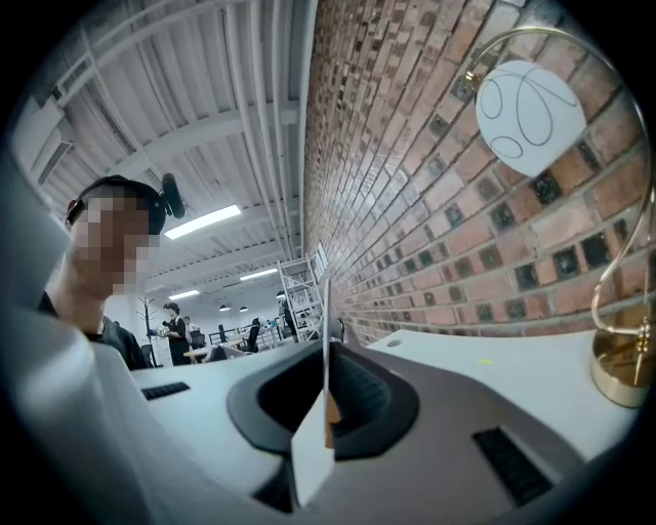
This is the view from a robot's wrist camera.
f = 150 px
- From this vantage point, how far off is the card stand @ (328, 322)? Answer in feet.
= 0.3
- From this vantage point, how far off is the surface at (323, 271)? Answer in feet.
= 6.7
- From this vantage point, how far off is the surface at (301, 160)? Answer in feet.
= 5.0
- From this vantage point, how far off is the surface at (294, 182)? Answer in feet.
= 8.0
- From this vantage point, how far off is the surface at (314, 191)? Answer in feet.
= 4.7
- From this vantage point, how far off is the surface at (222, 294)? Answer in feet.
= 14.2
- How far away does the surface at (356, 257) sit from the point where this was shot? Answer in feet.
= 3.0
